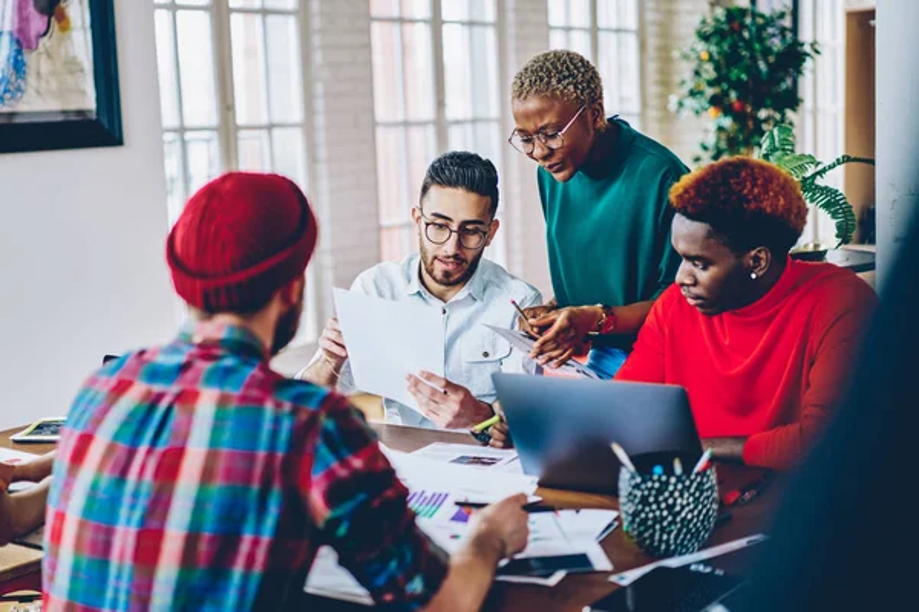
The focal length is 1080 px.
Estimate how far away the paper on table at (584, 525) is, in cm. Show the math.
Opposite edges: (558, 521), (618, 521)
True size ≈ 9.3 cm
Size in the image = 618 - 558 = 60 px
Distance = focal length * true size / size in the image = 1080 * 9.3 / 60 = 167.4 cm
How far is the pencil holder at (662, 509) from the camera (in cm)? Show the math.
Opposite edges: (618, 509), (718, 509)
True size ≈ 13.9 cm
Size in the image = 718 - 618 = 100 px
Distance = focal length * true size / size in the image = 1080 * 13.9 / 100 = 150.1 cm
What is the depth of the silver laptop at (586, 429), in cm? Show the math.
Opposite edges: (508, 432), (701, 444)
True size ≈ 30.7 cm
Size in the image = sqrt((701 - 508)^2 + (444 - 432)^2) = 193 px
Distance = focal length * true size / size in the image = 1080 * 30.7 / 193 = 171.8 cm
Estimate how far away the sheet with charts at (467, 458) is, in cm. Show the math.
Opposite edges: (411, 452), (521, 468)
True size ≈ 20.9 cm
Size in the image = sqrt((521 - 411)^2 + (468 - 452)^2) = 111 px
Distance = focal length * true size / size in the image = 1080 * 20.9 / 111 = 203.4 cm
